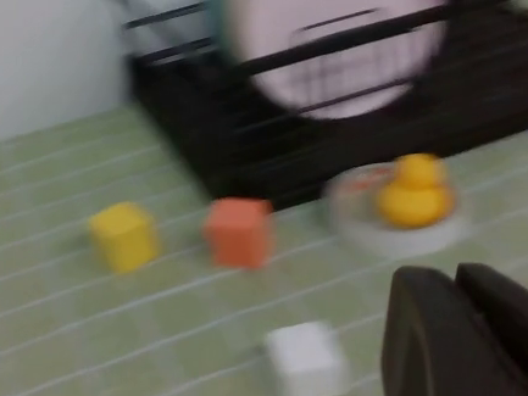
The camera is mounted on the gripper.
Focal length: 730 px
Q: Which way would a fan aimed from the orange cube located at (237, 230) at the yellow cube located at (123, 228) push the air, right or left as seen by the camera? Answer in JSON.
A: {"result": "left"}
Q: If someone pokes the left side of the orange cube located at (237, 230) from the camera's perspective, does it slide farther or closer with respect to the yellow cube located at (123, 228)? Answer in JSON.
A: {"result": "farther"}
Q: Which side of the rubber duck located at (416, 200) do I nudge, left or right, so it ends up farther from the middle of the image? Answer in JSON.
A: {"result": "left"}
